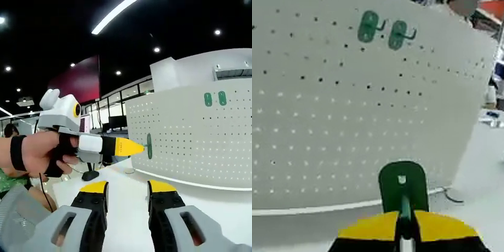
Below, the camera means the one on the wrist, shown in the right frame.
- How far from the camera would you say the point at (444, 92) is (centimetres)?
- 46.5 centimetres from the camera.
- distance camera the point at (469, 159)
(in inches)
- The point at (469, 159) sits about 33.0 inches away.
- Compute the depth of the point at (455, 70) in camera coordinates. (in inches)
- Around 18.0 inches.
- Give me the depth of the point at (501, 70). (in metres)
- About 4.064 metres.
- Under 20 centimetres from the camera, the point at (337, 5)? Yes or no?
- No.
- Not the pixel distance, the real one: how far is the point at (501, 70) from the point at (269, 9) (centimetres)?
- Estimated: 451.1 centimetres.
